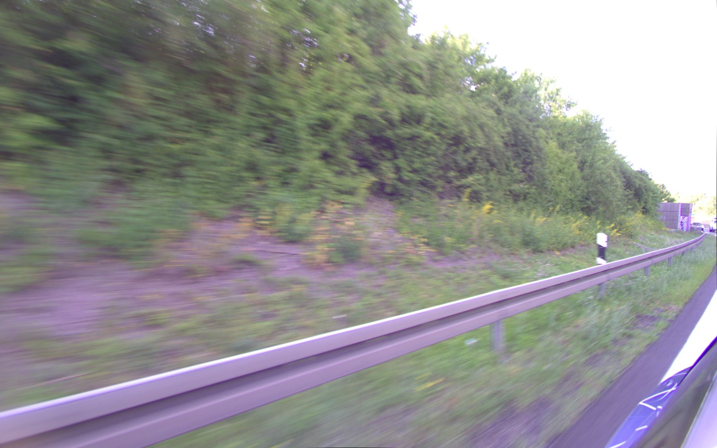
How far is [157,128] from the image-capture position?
6475 millimetres

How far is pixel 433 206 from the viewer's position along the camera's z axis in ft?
34.5

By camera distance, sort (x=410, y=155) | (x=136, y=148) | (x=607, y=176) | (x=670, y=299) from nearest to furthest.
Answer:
(x=136, y=148) → (x=670, y=299) → (x=410, y=155) → (x=607, y=176)

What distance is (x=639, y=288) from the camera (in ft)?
26.8

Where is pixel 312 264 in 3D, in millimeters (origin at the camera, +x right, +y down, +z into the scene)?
(-666, 684, 5952)

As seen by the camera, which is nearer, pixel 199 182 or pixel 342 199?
pixel 199 182

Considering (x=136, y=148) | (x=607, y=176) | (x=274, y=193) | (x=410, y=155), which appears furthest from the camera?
(x=607, y=176)

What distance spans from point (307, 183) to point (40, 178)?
13.9 ft

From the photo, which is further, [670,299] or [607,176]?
[607,176]

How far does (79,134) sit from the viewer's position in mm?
5563

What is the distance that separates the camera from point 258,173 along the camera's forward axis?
7282 mm

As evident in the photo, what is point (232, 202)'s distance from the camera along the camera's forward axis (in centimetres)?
653

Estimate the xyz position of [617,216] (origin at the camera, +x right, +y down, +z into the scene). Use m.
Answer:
(13.66, -0.16, 19.23)

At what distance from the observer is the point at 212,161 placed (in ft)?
20.8

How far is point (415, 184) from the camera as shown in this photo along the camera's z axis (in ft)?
36.7

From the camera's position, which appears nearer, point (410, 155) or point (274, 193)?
point (274, 193)

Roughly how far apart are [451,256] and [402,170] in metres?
2.90

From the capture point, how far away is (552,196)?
53.1 ft

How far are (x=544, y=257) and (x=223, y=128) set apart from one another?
9127mm

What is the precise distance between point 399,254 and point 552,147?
13.7m

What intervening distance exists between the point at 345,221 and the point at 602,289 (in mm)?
4843

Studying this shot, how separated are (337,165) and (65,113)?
502cm

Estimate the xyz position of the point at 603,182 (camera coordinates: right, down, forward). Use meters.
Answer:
(13.08, -1.90, 19.42)
